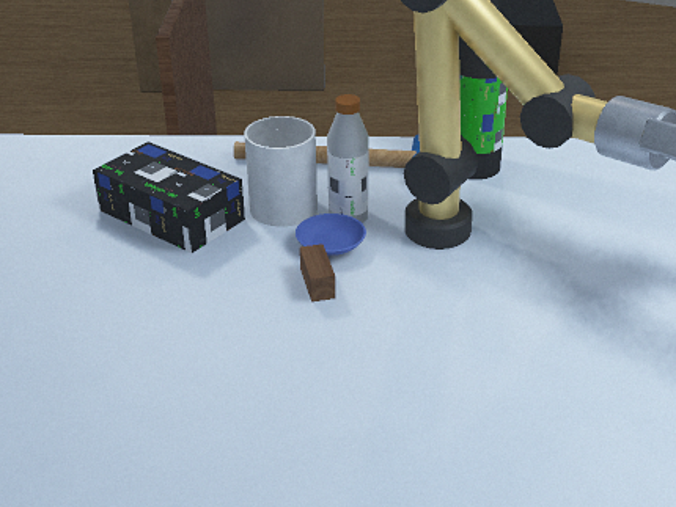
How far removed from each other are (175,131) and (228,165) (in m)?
1.386

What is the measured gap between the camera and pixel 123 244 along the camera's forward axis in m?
1.293

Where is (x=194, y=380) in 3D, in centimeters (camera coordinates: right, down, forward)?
(-15.0, 13.3, 107.5)

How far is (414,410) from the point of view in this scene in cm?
103.2

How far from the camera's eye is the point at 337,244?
128.0cm

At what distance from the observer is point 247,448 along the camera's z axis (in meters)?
0.991

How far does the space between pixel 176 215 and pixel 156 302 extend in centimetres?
12.2

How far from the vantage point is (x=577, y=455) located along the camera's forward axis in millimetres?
976

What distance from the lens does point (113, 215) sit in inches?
52.86

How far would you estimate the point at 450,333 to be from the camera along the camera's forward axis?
1135mm

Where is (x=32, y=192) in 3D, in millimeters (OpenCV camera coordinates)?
(-414, -83, 1402)

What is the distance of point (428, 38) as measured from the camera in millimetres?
1146

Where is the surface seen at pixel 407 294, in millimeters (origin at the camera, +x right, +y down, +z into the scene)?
(82, 48, 1197)

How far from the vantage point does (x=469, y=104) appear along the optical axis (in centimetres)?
135.7

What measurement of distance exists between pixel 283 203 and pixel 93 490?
48.0cm
